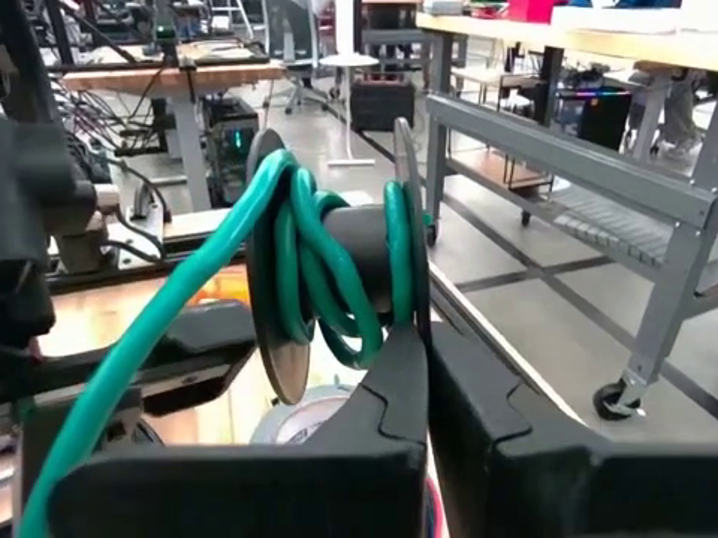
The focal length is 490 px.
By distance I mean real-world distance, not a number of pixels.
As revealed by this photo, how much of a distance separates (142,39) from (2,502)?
2452mm

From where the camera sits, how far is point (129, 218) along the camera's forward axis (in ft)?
2.274

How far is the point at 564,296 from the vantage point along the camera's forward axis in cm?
204.9

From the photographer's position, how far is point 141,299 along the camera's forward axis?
567 mm

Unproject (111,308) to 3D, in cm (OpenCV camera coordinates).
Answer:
(-28.0, 4.5, 55.3)

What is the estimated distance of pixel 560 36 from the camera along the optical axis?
4.183 ft

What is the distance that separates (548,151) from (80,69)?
1.787 m

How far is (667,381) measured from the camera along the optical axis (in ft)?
5.162

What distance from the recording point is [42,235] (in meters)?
0.113

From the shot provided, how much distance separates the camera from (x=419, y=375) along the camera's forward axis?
0.251 feet

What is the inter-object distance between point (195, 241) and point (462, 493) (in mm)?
628

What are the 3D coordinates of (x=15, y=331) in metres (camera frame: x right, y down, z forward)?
(-0.095, 0.017, 0.135)

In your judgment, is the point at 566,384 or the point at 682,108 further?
the point at 682,108

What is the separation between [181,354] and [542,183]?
6.315 ft

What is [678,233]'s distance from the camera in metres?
1.145

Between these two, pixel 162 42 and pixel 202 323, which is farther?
pixel 162 42

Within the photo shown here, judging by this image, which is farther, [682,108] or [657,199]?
[682,108]
